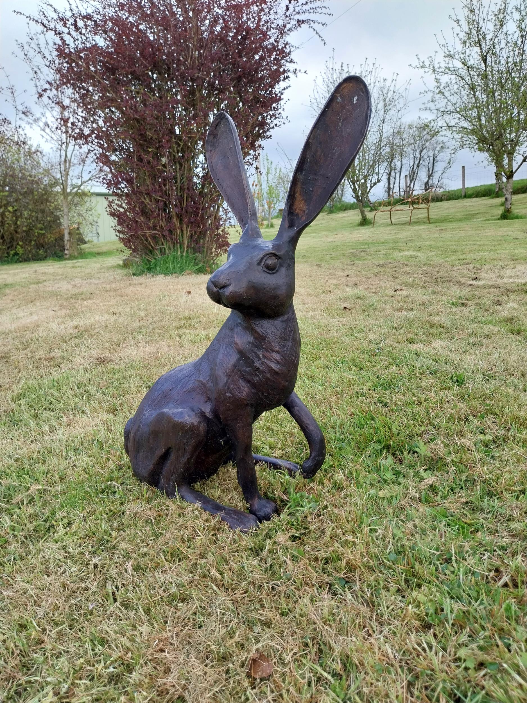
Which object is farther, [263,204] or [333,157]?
[263,204]

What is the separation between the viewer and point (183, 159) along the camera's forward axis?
8242 mm

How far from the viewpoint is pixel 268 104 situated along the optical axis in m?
8.55

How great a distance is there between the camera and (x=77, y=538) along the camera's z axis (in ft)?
5.62

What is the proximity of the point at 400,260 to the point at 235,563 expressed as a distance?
842 centimetres

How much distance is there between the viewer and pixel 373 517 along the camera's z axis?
67.7 inches

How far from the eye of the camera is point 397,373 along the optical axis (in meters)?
3.14

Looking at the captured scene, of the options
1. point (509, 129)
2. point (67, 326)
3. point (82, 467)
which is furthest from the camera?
point (509, 129)

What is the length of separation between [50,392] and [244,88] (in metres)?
7.60

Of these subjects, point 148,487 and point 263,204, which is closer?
point 148,487

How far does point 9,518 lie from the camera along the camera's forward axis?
1878mm

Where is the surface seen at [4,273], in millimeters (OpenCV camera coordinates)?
(-7595, -2283, 12453)

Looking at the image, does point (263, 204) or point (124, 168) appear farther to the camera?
point (263, 204)

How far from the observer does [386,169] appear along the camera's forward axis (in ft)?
74.8

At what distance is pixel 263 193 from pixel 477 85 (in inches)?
656

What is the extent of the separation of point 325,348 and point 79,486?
7.94ft

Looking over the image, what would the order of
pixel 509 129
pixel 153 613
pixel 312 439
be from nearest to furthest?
pixel 153 613 → pixel 312 439 → pixel 509 129

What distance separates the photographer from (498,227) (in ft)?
43.5

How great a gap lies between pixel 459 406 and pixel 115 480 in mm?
1989

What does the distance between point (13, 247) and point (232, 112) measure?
1244 cm

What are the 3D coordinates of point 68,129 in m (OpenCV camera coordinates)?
(-6.21, -7.07, 13.54)

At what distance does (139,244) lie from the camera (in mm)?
8977

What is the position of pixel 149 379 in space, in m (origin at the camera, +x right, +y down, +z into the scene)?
(-0.91, 0.22, 3.39)
